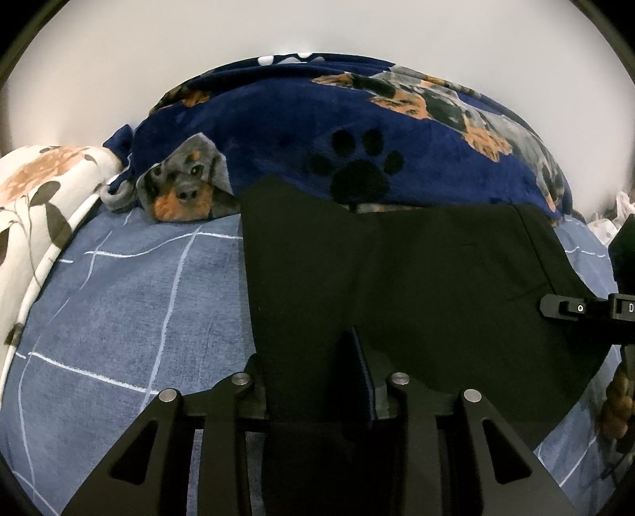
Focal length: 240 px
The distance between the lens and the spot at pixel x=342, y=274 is 0.149 m.
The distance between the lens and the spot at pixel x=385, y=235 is 0.177 m.
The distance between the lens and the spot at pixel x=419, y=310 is 0.140 m.
